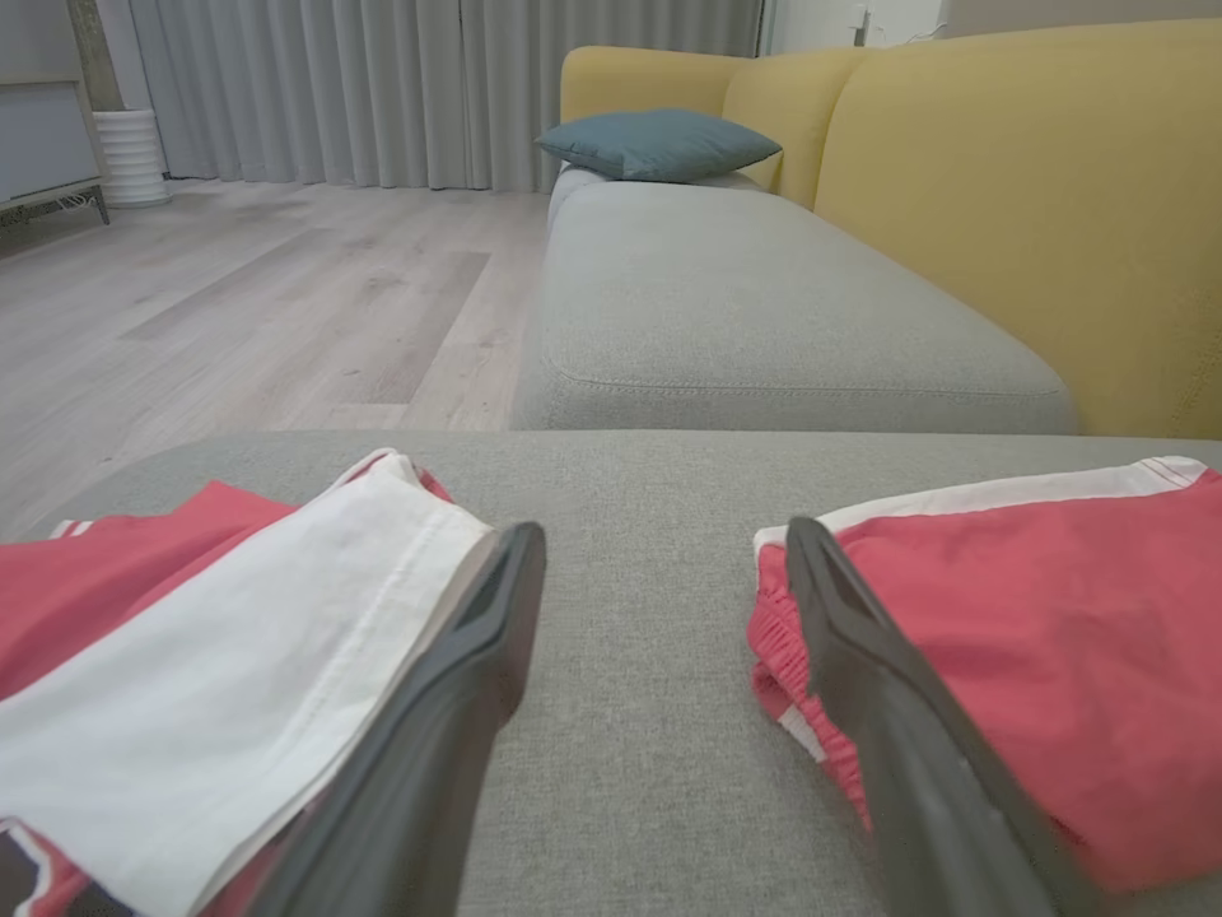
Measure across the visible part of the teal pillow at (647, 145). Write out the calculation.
Real size: about 64.4 cm
Edge pixels: (539, 145), (779, 145)
Size in the image = 779 - 539 = 240 px
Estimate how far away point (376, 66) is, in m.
2.993
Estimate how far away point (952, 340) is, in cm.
63.7
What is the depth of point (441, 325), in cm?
156.1
